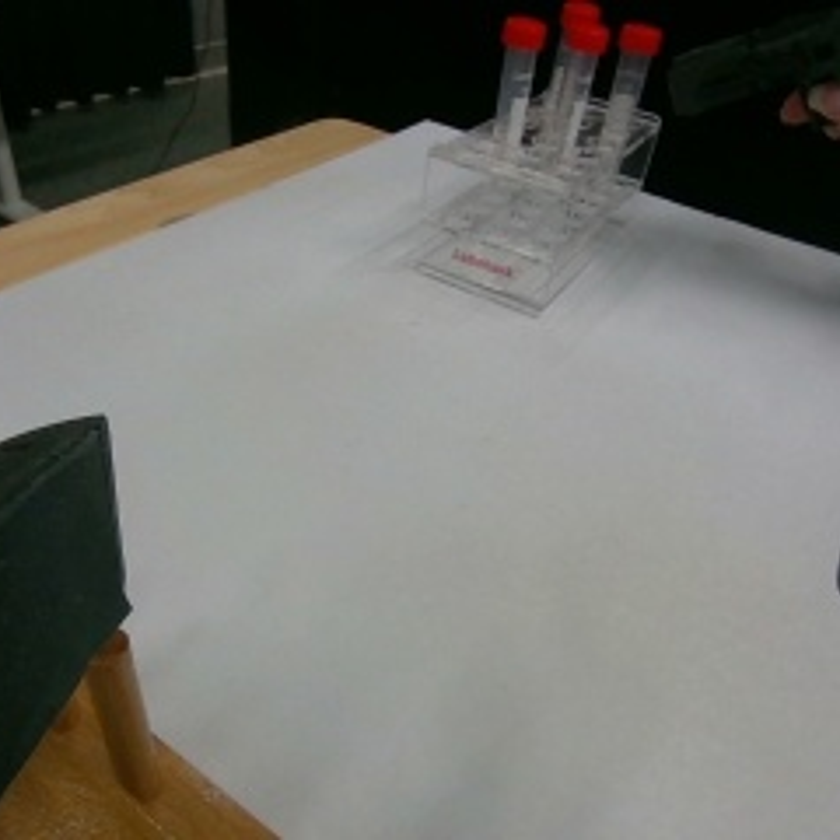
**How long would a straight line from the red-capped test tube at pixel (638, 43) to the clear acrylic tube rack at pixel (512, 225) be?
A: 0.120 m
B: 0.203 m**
A

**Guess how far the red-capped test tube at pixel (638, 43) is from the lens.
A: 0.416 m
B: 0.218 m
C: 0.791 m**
A

